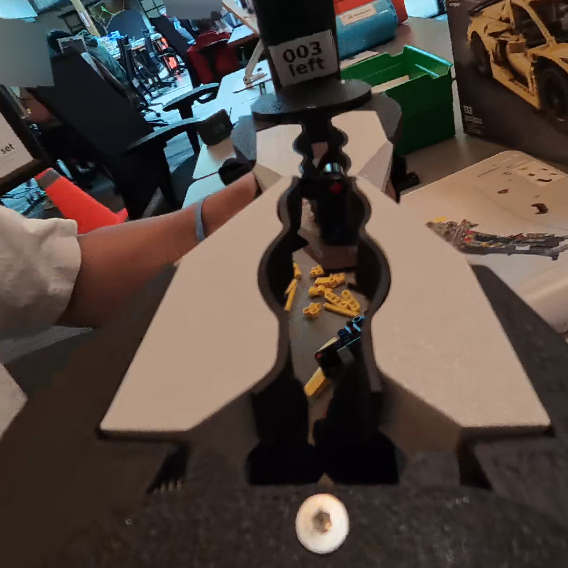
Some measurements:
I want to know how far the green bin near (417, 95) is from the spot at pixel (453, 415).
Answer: 55.3 centimetres
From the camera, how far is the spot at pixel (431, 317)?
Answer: 8.1 centimetres
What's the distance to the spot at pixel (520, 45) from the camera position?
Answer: 38.9 centimetres
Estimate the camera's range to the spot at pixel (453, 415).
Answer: 6.6 centimetres
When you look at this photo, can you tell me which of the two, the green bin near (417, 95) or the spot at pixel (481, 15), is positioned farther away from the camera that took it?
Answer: the green bin near (417, 95)
